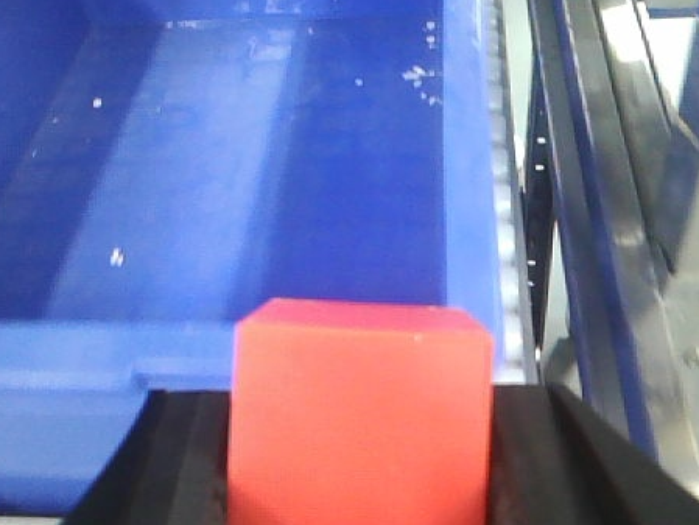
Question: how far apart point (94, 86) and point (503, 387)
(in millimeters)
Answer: ~597 millimeters

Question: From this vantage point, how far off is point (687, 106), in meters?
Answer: Its depth is about 0.369 meters.

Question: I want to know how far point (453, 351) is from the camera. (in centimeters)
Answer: I'd estimate 9.5 centimeters.

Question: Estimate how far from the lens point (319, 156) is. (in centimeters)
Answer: Estimated at 55.8 centimeters.

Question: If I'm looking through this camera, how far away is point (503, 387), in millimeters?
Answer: It's 108 millimeters away.

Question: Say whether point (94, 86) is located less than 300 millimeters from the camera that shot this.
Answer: No

